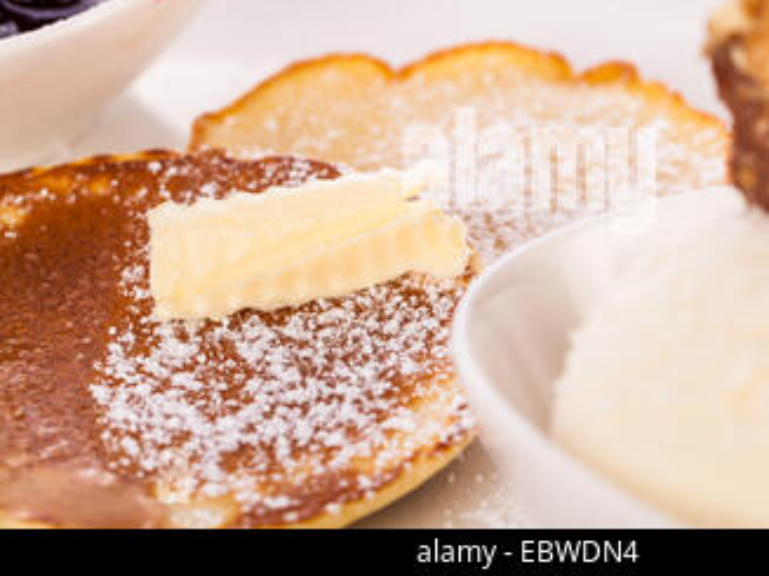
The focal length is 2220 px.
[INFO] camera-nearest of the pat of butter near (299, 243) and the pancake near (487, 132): pat of butter
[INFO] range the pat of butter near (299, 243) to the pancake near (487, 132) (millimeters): 64
